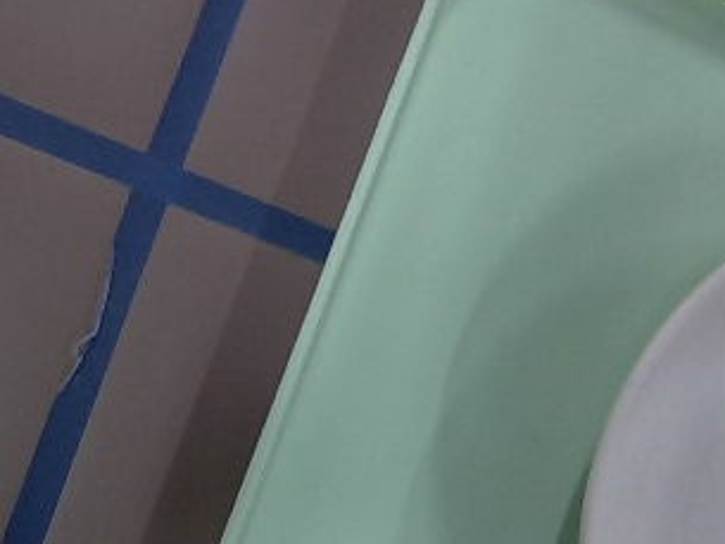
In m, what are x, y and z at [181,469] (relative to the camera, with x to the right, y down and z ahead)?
(-0.046, 0.050, 0.279)

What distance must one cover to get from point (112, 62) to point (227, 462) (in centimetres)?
10.5

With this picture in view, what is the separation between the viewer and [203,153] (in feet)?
0.933

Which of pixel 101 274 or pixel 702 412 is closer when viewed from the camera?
pixel 101 274

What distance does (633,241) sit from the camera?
0.308 metres

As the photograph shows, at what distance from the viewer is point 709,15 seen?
31.5 cm

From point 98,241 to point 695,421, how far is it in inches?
6.49

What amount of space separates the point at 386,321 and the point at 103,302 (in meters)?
0.073

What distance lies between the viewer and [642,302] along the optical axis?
30.8 cm

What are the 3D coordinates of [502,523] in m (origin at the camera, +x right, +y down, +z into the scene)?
(0.037, 0.067, 0.295)

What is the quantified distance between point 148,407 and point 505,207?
0.352 ft

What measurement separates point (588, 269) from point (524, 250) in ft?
0.062

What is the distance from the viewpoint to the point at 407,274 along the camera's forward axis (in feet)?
0.961

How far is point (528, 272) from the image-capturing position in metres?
0.300

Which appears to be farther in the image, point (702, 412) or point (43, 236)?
point (702, 412)

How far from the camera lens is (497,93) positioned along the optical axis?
0.987ft

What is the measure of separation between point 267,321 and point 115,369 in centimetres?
4.1

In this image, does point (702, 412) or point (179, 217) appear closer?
point (179, 217)

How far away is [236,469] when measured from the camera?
28.2cm

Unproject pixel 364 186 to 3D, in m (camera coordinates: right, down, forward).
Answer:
(0.000, -0.022, 0.290)

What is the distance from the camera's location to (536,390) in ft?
0.981
